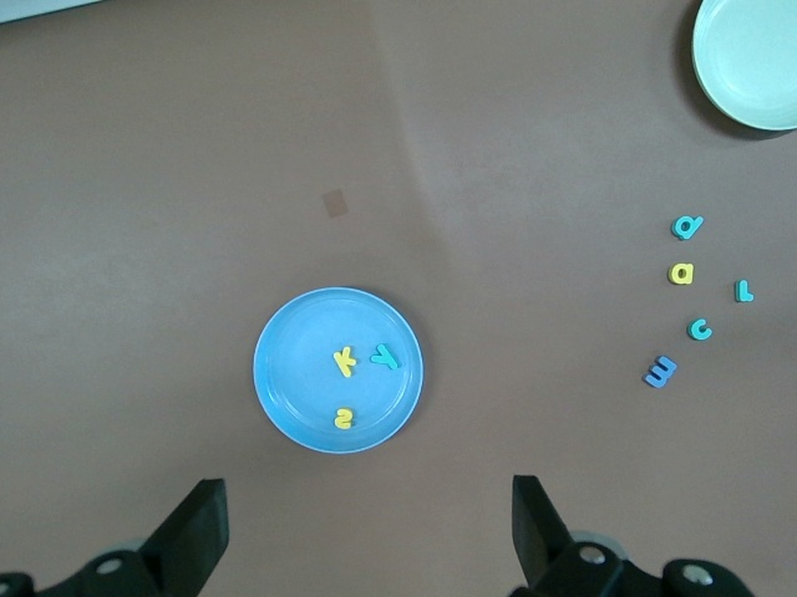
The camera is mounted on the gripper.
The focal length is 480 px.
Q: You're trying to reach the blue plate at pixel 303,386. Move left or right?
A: Relative to my fingers, the blue plate at pixel 303,386 is on my left.
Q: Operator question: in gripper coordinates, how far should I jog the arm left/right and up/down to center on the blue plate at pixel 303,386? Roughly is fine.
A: In gripper coordinates, pointing the fingers straight at the blue plate at pixel 303,386 calls for a shift of 11 centimetres to the left and 7 centimetres down.
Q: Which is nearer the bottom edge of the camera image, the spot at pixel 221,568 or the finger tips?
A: The spot at pixel 221,568 is nearer the bottom of the camera image than the finger tips.
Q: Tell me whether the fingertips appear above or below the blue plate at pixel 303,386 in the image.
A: The fingertips appear below the blue plate at pixel 303,386 in the image.
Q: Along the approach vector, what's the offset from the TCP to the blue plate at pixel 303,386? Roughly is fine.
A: For the fingertips to be even with the blue plate at pixel 303,386, the arm must advance 41 centimetres.
